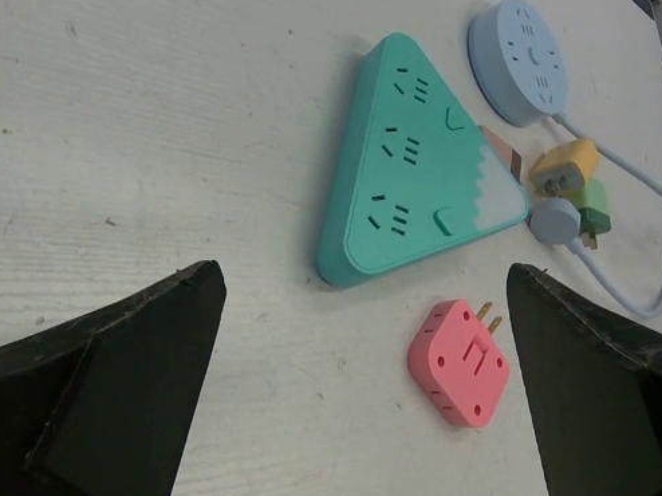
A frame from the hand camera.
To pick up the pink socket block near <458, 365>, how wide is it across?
67 mm

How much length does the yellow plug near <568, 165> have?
56 mm

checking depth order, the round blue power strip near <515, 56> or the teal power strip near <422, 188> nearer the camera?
the teal power strip

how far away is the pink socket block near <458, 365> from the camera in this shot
299 mm

